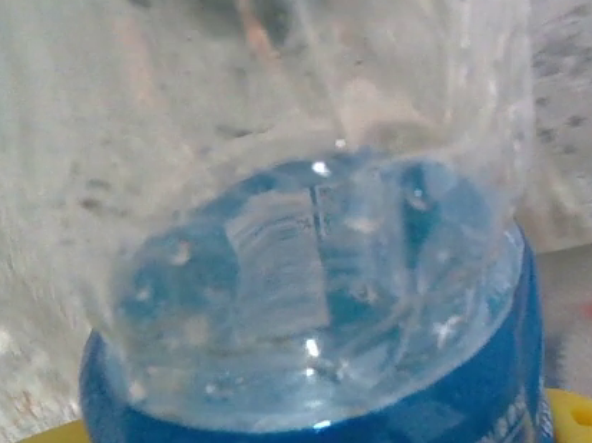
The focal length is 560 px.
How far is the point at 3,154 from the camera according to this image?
0.23 m

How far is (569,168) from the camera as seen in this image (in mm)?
479

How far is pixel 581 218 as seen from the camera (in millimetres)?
462

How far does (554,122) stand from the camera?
17.96 inches

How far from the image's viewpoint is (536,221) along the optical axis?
1.377 feet

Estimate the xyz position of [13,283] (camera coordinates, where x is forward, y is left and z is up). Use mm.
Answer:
(220, 105, -23)

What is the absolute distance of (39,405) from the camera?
0.22 meters

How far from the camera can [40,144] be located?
0.775 feet

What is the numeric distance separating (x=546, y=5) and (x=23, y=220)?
0.36 metres

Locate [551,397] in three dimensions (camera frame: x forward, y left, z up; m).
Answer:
(0.080, -0.038, -0.026)

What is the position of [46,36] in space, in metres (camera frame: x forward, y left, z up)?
(0.234, 0.100, 0.075)

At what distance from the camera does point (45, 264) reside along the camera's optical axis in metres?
0.23

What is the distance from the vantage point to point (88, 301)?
0.778 ft
